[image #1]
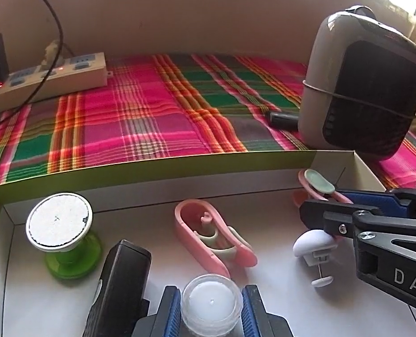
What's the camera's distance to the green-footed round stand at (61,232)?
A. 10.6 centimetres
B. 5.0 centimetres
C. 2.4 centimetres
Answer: A
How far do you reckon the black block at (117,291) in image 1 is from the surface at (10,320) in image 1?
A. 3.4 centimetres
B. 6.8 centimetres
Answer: B
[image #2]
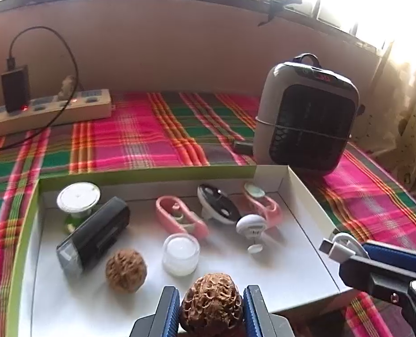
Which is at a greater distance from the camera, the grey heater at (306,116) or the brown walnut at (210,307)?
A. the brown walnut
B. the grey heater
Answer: B
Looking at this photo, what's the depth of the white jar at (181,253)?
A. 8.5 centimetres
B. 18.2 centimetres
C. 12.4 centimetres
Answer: B
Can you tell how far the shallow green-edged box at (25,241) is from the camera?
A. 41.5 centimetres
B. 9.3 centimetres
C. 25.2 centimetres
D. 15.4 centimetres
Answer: D
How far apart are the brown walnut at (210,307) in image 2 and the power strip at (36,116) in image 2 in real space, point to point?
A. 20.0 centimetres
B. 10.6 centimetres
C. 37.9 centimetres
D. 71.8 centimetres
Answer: C
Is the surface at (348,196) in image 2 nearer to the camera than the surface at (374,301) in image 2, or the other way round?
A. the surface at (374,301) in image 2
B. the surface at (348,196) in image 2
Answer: A
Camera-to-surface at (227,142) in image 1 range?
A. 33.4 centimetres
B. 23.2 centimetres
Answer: B
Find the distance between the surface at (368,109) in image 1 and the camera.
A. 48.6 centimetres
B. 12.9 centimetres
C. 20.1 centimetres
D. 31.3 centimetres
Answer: C
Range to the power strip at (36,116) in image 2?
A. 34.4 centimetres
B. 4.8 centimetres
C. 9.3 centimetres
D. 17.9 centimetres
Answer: A
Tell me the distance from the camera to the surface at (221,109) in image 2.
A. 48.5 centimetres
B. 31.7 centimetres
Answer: A
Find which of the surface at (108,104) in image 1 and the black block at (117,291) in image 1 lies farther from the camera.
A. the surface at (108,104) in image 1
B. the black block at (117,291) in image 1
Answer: A
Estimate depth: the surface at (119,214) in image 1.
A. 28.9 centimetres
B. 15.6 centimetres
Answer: B
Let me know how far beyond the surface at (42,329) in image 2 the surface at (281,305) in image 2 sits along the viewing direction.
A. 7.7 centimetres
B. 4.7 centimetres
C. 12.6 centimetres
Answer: B
